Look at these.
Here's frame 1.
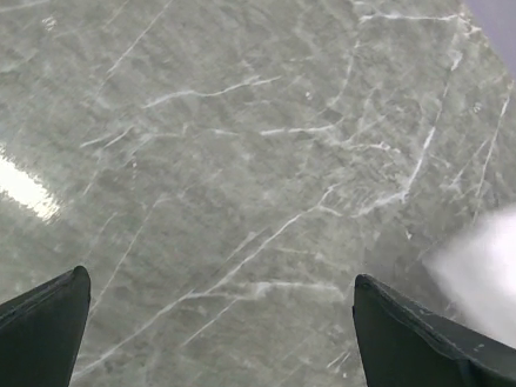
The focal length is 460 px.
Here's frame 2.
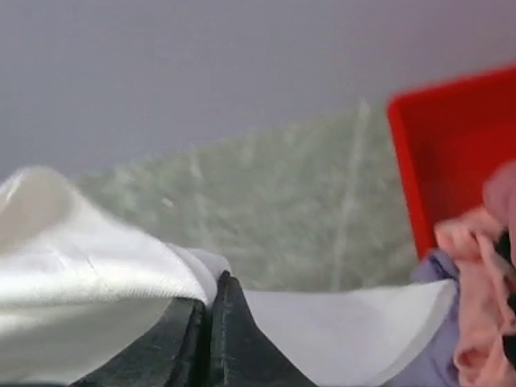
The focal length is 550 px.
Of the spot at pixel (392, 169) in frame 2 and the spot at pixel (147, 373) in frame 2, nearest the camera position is the spot at pixel (147, 373) in frame 2.
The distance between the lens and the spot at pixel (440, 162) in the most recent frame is 0.62m.
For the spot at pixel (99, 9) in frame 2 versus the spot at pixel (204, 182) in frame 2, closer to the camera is the spot at pixel (99, 9) in frame 2.
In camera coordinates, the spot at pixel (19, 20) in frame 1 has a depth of 0.31m.
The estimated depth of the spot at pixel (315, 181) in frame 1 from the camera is 0.42m.
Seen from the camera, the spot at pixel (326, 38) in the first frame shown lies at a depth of 0.45m.
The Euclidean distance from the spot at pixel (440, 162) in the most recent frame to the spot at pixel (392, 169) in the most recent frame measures 0.05m.
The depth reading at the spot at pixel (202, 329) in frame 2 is 0.11m.
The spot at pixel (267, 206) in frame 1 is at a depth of 0.39m.
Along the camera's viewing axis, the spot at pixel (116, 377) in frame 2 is 0.08m out.
